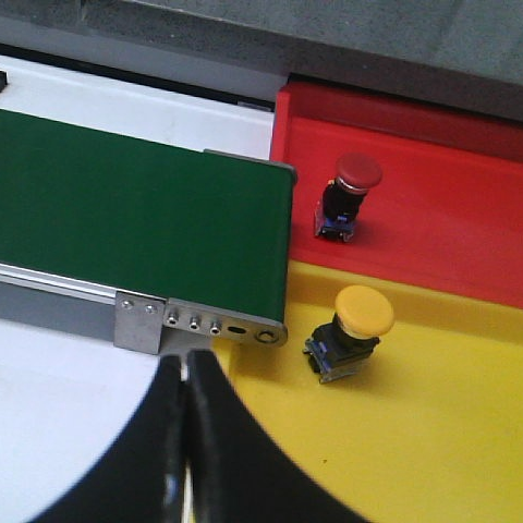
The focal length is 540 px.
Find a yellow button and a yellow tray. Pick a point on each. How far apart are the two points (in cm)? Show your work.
Yellow button: at (365, 311), depth ≈ 34.6 cm
Yellow tray: at (423, 436), depth ≈ 37.6 cm
Offset across the image ≈ 10.3 cm
Depth offset = 37.6 - 34.6 = 3.0 cm
Total distance = sqrt(offset across the image^2 + depth offset^2) = sqrt(10.3^2 + 3.0^2) = 10.7 cm
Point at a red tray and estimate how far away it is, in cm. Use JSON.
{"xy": [447, 223], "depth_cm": 51.3}
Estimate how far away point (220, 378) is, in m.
0.102
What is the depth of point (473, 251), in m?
0.494
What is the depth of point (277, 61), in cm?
54.5
